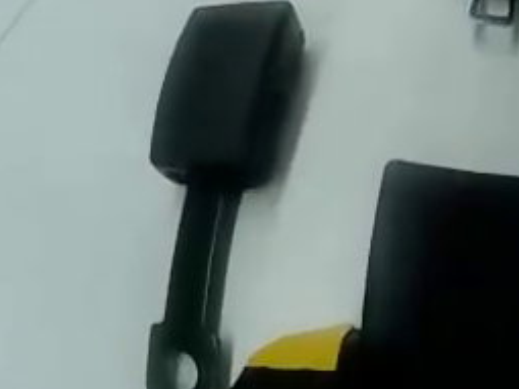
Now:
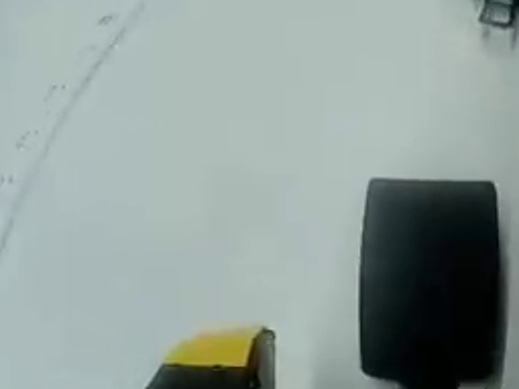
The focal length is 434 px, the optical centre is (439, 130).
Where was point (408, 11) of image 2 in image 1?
out of view
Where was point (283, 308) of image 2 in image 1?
[140, 114]
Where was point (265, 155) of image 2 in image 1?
[158, 8]
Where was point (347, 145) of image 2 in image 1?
out of view
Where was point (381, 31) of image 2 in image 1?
out of view
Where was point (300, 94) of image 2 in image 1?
out of view
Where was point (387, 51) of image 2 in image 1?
out of view
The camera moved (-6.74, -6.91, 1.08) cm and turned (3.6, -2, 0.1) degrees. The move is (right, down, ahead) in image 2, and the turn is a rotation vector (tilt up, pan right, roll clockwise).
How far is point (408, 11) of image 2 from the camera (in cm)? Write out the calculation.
In image 1: out of view, so can't triangulate
Depth: about 27.3 cm
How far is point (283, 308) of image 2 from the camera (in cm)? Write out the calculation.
In image 1: (140, 114)
Lens distortion: too large to triangulate
Depth: about 15.8 cm
